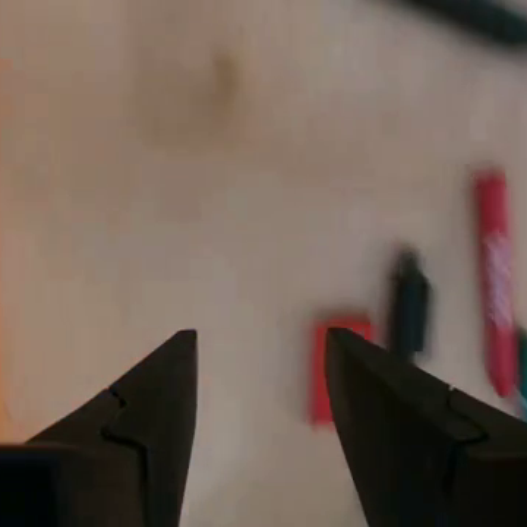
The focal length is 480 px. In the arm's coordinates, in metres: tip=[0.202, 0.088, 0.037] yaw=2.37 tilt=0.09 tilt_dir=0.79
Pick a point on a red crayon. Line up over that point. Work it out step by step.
Red crayon: pixel (494, 278)
Where the gripper would land: (248, 258)
Gap right in the picture ≈ 0.083 m
Gap up in the picture ≈ -0.008 m
Picture right, in the arm's axes = (cos(yaw), sin(yaw)) = (cos(2.37), sin(2.37)) = (-0.717, 0.697)
Picture up, in the arm's axes = (-sin(yaw), cos(yaw)) = (-0.697, -0.717)
Move = gap right * picture right + gap up * picture up = 0.083 * (-0.717, 0.697) + (-0.008) * (-0.697, -0.717) = (-0.054, 0.064) m
New position = tip + move = (0.202, 0.088) + (-0.054, 0.064) = (0.148, 0.152) m
Distance to move = sqrt((-0.054)^2 + 0.064^2) = 0.084 m
Lined up before the move (within 0.02 m)? 0.084 >= 0.02, so no
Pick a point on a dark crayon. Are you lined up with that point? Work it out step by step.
Dark crayon: pixel (410, 299)
Where the gripper would land: (248, 258)
Gap right in the picture ≈ 0.053 m
Gap up in the picture ≈ -0.013 m
Picture right, in the arm's axes = (cos(yaw), sin(yaw)) = (cos(2.37), sin(2.37)) = (-0.717, 0.697)
Picture up, in the arm's axes = (-sin(yaw), cos(yaw)) = (-0.697, -0.717)
Move = gap right * picture right + gap up * picture up = 0.053 * (-0.717, 0.697) + (-0.013) * (-0.697, -0.717) = (-0.029, 0.046) m
New position = tip + move = (0.202, 0.088) + (-0.029, 0.046) = (0.173, 0.134) m
Distance to move = sqrt((-0.029)^2 + 0.046^2) = 0.054 m
Lined up (within 0.02 m)? 0.054 >= 0.02, so no
